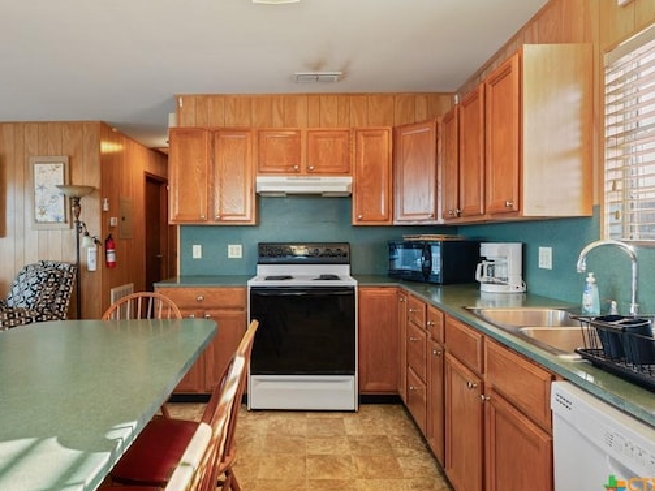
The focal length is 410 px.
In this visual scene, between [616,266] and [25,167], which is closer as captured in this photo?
[616,266]

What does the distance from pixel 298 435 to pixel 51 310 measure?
8.61ft

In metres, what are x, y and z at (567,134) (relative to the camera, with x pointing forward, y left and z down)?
(1.87, -1.04, -0.49)

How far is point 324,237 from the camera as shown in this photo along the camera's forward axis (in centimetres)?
359

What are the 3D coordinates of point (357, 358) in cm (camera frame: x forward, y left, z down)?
(302, -21, 82)

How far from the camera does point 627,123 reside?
5.55 ft

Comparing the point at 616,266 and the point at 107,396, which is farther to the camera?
the point at 616,266

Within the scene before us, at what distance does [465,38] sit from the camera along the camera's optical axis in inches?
101

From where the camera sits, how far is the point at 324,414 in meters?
2.95

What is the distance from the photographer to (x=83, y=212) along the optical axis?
4302 mm

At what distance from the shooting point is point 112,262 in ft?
14.5

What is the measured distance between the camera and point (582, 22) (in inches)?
75.9

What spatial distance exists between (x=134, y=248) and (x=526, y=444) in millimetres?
5064

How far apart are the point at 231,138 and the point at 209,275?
118cm

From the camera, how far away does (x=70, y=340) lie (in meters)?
1.55

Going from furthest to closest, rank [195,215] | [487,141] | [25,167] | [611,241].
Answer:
[25,167] → [195,215] → [487,141] → [611,241]

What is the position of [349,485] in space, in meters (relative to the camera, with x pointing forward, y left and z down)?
(2.14, -0.11, 1.22)

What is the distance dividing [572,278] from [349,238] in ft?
6.06

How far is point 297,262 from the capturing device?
346 centimetres

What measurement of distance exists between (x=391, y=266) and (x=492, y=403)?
73.1 inches

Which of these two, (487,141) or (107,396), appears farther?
(487,141)

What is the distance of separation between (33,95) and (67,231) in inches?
59.3

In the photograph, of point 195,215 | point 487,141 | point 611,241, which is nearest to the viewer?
point 611,241
